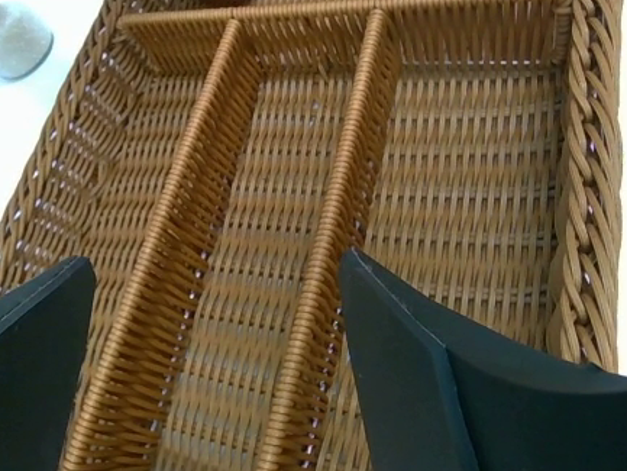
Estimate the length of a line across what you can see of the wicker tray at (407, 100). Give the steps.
Physical span ~ 29.3 cm
Edges: (19, 186), (619, 186)
Span in the image = 619 - 19 = 600 px
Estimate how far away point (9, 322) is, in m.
0.097
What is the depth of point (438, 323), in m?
0.093
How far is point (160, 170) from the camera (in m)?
0.365
